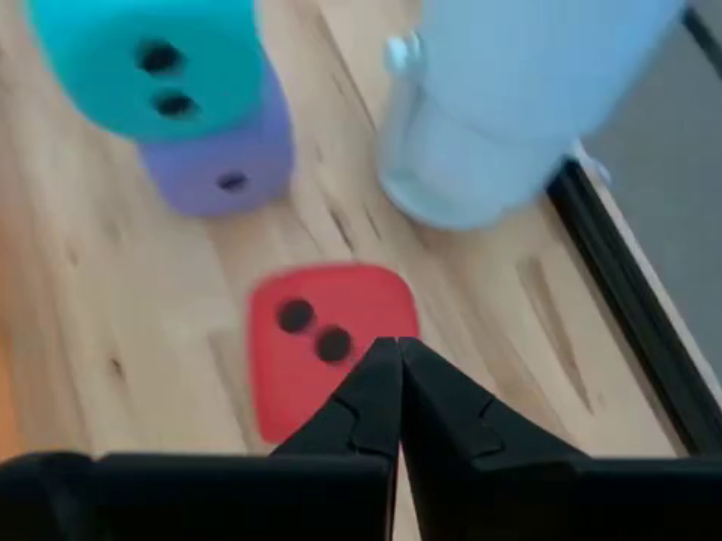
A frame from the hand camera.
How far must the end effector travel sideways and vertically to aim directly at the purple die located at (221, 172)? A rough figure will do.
left by 8 centimeters, then up by 1 centimeter
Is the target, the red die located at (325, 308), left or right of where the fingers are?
left
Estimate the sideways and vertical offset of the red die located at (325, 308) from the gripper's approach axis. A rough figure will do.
left by 2 centimeters, then down by 4 centimeters
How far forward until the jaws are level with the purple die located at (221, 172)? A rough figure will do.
17 centimeters
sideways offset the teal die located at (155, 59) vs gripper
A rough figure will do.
left by 8 centimeters
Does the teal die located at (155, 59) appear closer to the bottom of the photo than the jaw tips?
no
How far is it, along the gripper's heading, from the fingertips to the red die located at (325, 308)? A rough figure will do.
10 centimeters
